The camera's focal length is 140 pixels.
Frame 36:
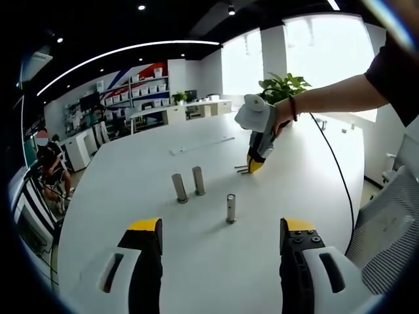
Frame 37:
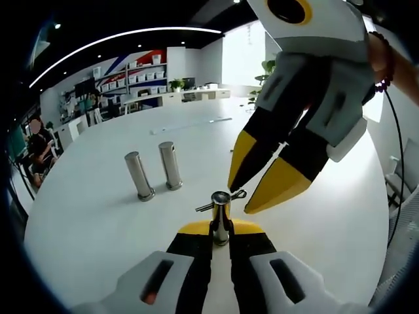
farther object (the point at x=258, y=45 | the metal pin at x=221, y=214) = point at x=258, y=45
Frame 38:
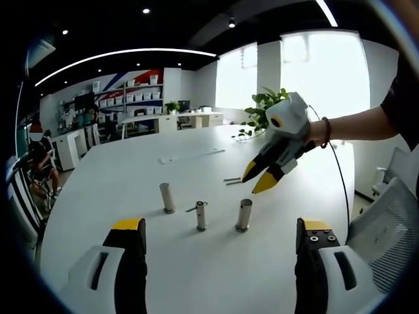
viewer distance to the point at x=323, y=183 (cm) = 37.2
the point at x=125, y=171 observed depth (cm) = 41.7
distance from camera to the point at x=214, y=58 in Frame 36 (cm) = 413.6
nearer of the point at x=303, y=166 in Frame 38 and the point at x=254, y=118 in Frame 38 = point at x=303, y=166 in Frame 38
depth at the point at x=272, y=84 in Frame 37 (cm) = 9.2
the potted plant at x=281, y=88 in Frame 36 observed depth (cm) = 71.9
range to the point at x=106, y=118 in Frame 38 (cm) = 337.7
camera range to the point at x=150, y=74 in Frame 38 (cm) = 415.1
